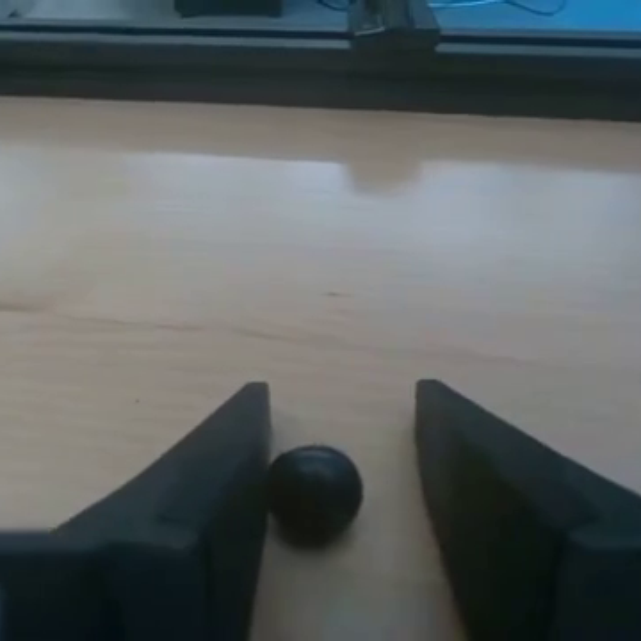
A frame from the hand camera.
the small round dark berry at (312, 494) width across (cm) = 1.4
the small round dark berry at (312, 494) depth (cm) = 8.3
